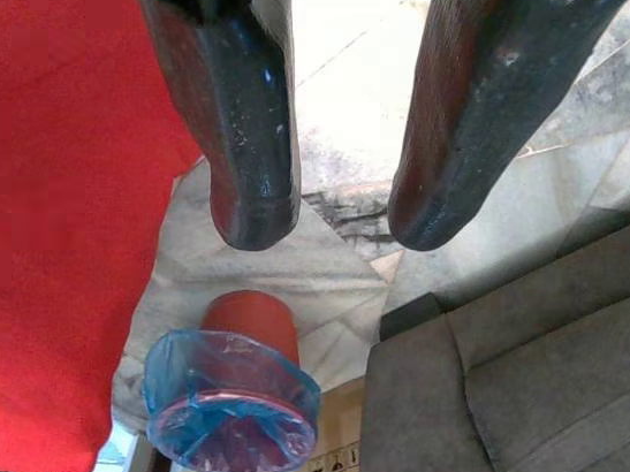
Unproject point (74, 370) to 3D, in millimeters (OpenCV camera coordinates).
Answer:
(-168, 94, 313)

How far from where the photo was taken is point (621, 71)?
0.65 meters

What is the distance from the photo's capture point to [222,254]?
0.85 meters

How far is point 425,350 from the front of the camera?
789 millimetres

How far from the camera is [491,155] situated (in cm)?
6.5

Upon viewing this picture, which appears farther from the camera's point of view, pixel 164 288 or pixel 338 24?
pixel 164 288

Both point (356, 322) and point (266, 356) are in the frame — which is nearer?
point (266, 356)

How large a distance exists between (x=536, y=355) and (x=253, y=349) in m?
0.42

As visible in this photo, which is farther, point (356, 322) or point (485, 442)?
point (356, 322)

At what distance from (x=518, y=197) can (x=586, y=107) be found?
0.17 metres

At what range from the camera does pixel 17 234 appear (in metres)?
0.31

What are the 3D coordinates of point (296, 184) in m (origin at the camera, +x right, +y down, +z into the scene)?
(-0.003, -0.009, 0.085)

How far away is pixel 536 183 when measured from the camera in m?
0.76

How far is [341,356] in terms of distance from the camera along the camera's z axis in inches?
40.37

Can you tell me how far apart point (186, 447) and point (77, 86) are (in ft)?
2.14

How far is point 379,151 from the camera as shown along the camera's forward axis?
0.72m

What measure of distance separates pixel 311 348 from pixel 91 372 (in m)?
0.71

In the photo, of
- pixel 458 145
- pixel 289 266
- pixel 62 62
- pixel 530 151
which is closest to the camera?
pixel 458 145

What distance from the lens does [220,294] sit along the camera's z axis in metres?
0.91

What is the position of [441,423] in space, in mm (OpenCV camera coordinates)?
(191, 283, 686)

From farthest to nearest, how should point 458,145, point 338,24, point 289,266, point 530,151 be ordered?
point 289,266 → point 530,151 → point 338,24 → point 458,145

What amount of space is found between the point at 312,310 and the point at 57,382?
2.171ft

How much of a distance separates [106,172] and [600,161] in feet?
2.42
